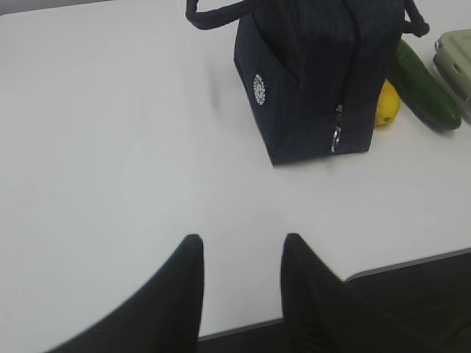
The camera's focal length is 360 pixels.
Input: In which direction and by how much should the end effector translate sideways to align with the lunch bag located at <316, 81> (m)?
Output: right by 0.073 metres
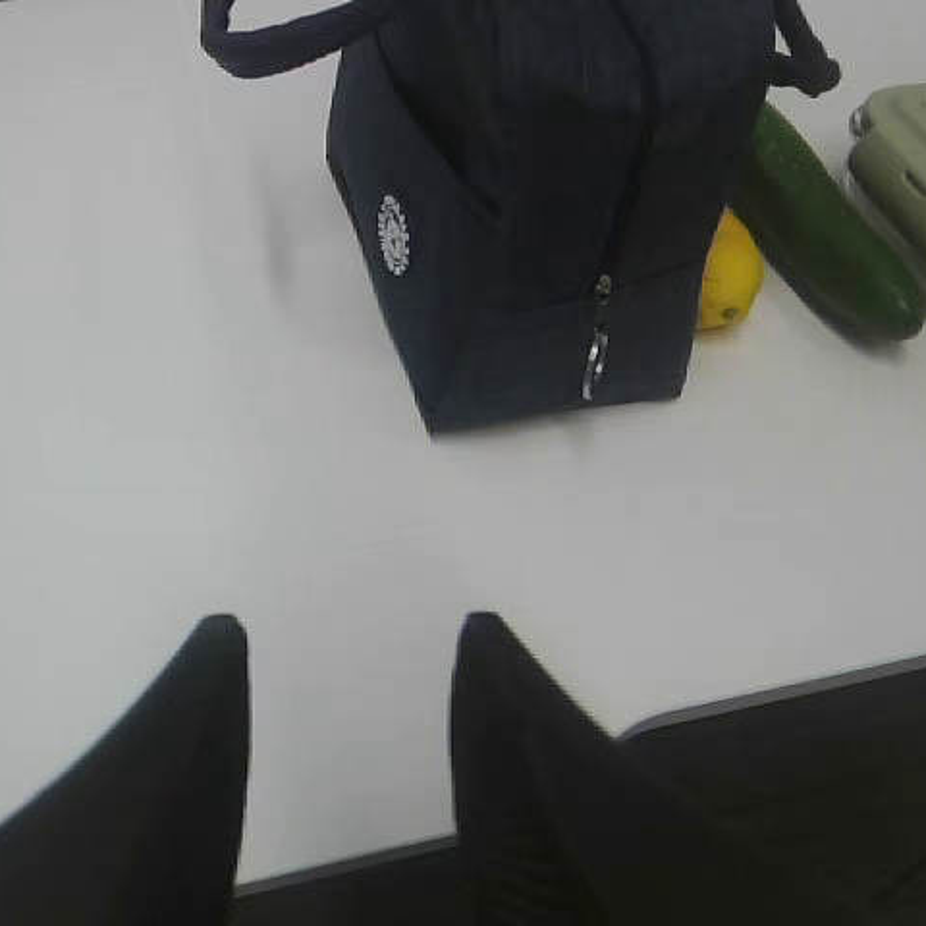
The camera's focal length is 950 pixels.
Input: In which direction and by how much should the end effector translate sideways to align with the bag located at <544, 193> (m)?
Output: right by 0.071 metres
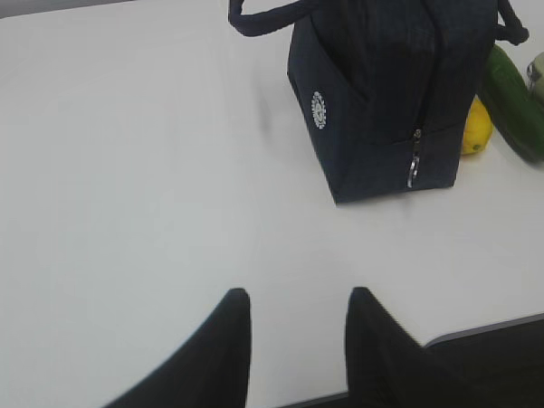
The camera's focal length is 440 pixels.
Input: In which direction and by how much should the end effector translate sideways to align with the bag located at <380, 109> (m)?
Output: right by 0.066 metres
